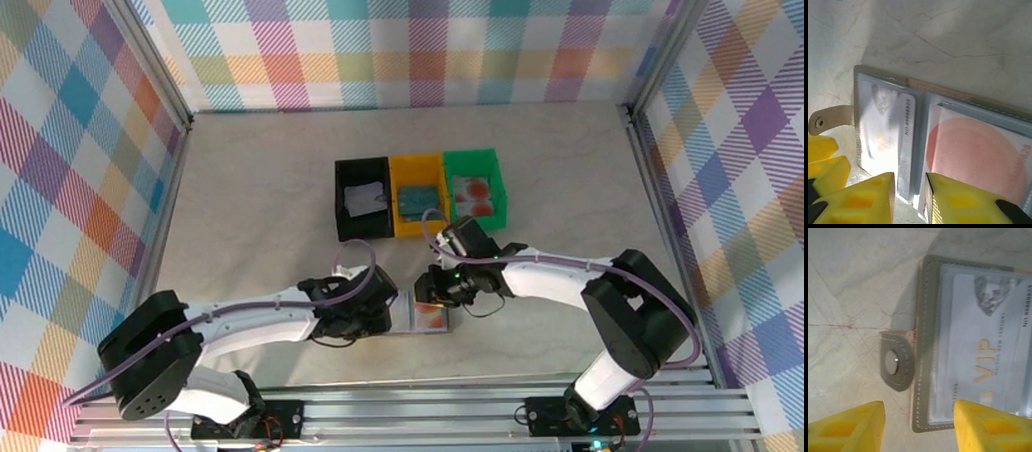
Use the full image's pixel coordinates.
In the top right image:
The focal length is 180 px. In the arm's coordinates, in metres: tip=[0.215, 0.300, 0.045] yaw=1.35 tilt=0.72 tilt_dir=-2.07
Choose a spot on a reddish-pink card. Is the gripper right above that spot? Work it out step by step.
Reddish-pink card: at (975, 154)
Going straight down, the gripper lands at: (936, 161)
Offset right in the image ≈ 0.023 m
Offset up in the image ≈ 0.012 m
Image right, in the arm's axes = (cos(yaw), sin(yaw)) = (cos(1.35), sin(1.35)) = (0.219, 0.976)
Image up, in the arm's axes = (-sin(yaw), cos(yaw)) = (-0.976, 0.219)
Move = offset right · image right + offset up · image up = 0.023 · (0.219, 0.976) + 0.012 · (-0.976, 0.219) = (-0.007, 0.025) m
Target = tip + move = (0.215, 0.300) + (-0.007, 0.025) = (0.208, 0.325) m
Length of the move = √((-0.007)² + 0.025²) = 0.026 m
Lined up (within 0.02 m)? 0.026 ≥ 0.02, so no
